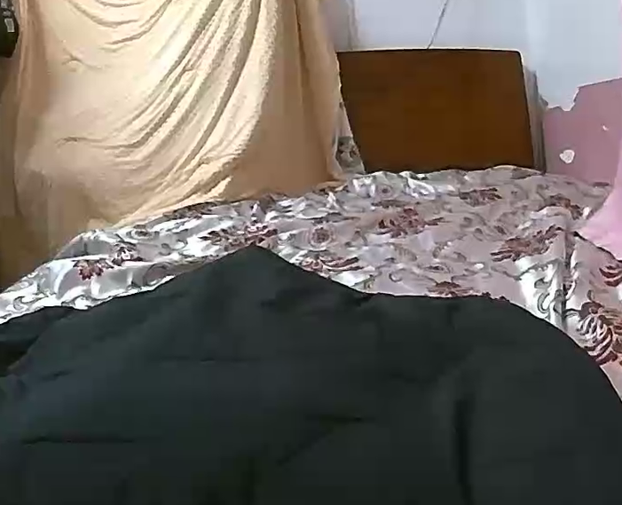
**the depth at pixel <363, 184>?**
1.80 m.

**Of pixel <488, 484> and pixel <81, 216>, which has the smaller depth?**
Pixel <488, 484>.

**Find the depth of pixel <609, 165>.**
1.48 m.

**How far back from the lens is pixel <249, 348>?**
0.32 m.

**how about pixel <283, 332>, is it farther than 0.6 m from the camera
Reply YES or NO.**
NO.

**Work out how far pixel <22, 7> is from the camera's viewpoint.**
1.61 m.

